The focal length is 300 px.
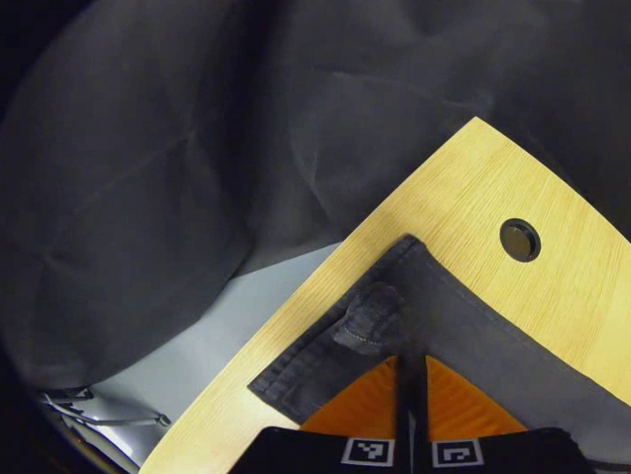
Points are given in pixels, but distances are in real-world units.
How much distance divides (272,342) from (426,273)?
0.477 ft

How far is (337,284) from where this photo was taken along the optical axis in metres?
0.237

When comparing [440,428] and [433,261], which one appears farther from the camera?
[433,261]

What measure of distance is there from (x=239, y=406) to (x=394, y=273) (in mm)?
194

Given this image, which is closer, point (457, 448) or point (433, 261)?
point (457, 448)

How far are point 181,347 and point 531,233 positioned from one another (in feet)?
3.436

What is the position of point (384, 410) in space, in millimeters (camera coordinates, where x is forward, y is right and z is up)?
(93, 21, -77)

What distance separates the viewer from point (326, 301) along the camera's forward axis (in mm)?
233

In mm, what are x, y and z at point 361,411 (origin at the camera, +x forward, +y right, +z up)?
(93, 11, -76)

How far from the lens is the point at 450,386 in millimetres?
101

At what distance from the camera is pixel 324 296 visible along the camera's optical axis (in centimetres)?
23.4

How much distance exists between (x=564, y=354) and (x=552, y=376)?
0.033 meters

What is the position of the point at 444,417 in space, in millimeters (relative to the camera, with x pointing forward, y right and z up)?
(80, 40, -76)

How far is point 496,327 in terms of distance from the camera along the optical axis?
206 mm

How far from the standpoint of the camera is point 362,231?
0.254m

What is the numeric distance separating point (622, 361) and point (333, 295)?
1.159ft

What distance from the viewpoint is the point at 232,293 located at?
930 mm

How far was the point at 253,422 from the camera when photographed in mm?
204

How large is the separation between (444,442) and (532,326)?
21.9cm

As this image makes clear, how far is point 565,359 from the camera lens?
184 mm

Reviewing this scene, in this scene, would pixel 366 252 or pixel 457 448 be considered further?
pixel 366 252
